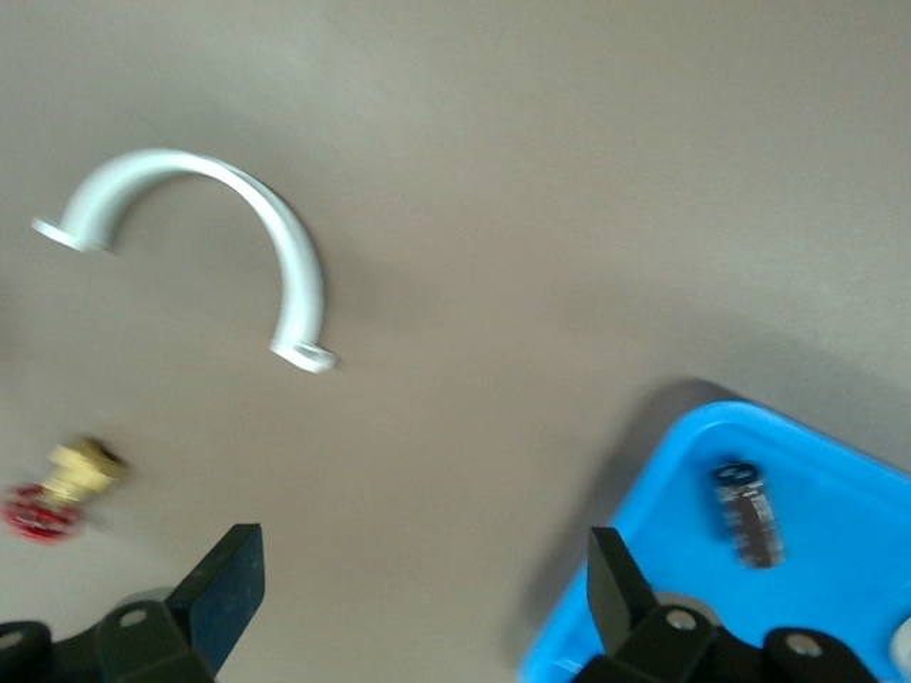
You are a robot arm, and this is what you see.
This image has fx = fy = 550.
sideways + vertical offset from gripper axis to the clamp at (296, 262)
[cm] Leave out the unit. Use signs: + is right and up.
Answer:
(-8.8, 9.8)
